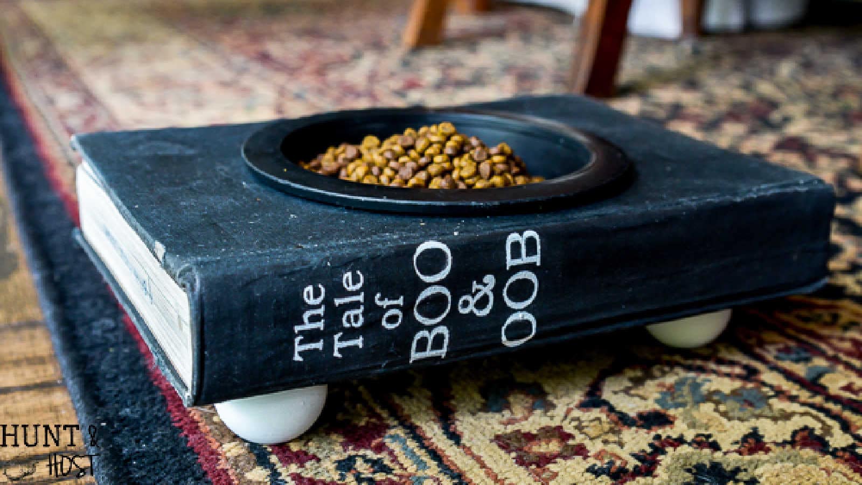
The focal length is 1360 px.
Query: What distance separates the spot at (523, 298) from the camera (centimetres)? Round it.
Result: 54 centimetres
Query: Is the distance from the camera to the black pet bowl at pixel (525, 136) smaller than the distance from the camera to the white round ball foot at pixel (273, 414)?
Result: no
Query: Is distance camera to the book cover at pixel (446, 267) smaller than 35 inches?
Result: yes
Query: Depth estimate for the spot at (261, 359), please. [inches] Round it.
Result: 20 inches
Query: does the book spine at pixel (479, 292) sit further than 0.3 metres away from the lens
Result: yes
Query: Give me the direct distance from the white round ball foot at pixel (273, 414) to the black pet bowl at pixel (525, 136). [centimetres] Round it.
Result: 20 centimetres
